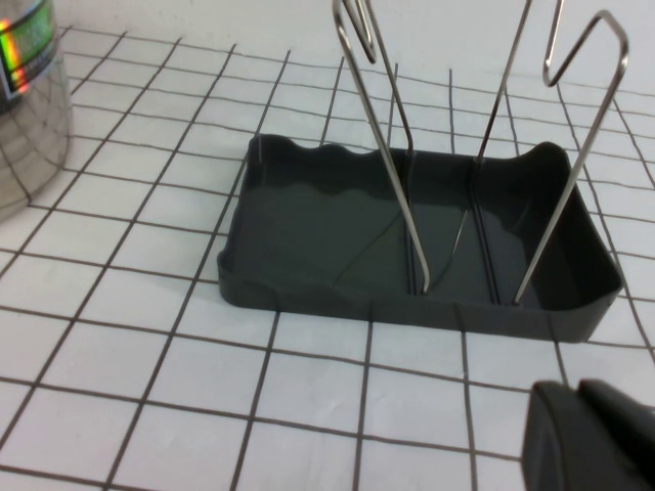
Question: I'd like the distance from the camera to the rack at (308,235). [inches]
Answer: 14.9 in

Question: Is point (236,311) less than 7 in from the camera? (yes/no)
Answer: No

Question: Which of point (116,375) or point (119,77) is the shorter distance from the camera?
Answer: Point (116,375)

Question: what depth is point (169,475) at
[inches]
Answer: 10.1 in

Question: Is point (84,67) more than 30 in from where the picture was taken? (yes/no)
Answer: No

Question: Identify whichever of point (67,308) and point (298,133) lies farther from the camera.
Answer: Point (298,133)

